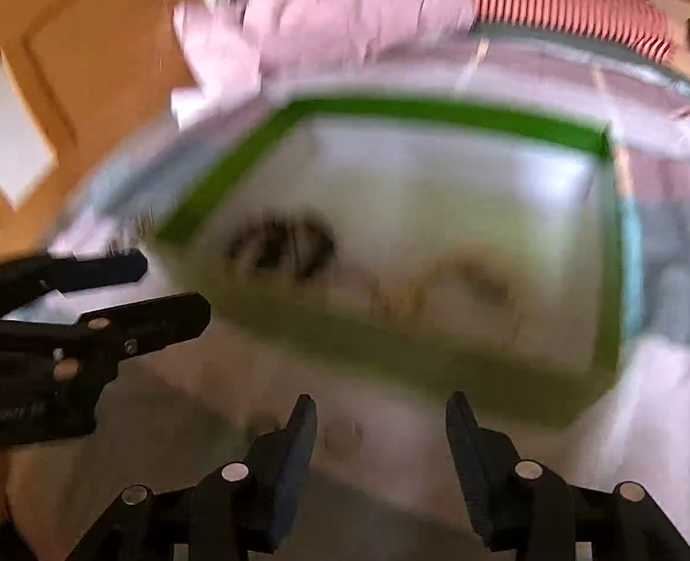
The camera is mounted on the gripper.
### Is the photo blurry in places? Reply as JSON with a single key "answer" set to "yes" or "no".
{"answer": "yes"}

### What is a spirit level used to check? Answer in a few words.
Whether a surface is level or plumb

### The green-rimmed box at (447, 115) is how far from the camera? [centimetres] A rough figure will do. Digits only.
26

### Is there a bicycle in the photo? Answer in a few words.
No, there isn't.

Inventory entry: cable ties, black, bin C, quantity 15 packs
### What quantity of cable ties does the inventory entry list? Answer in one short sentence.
The entry lists 15 packs of cable ties.

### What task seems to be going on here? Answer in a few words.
Possibly handling small items around a box

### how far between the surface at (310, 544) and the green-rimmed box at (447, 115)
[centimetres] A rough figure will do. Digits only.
31

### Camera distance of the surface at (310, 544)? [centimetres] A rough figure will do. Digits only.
15

